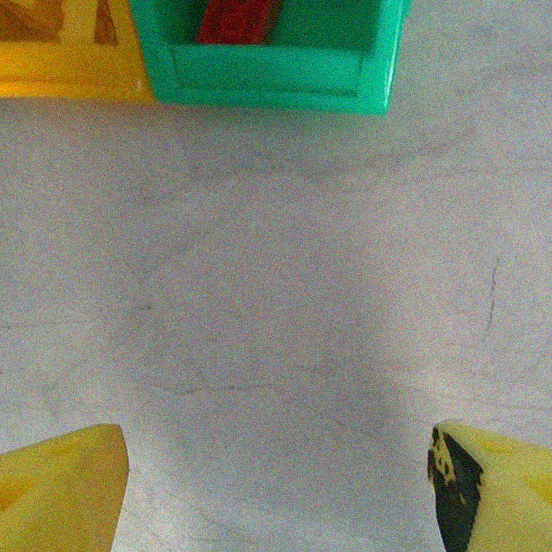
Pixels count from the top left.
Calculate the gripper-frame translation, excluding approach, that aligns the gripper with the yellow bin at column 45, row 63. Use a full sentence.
The horizontal and vertical correction to target the yellow bin at column 45, row 63 is 0.122 m left and 0.069 m up.
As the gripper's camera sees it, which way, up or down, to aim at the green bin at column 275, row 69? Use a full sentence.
In the wrist camera frame, the gripper points at the green bin at column 275, row 69 by going up.
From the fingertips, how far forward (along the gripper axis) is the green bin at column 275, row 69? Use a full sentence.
Along the gripper's pointing direction, the green bin at column 275, row 69 lies ahead of the fingertips by 0.167 m.
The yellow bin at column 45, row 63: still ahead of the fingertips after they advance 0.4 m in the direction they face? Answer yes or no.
no
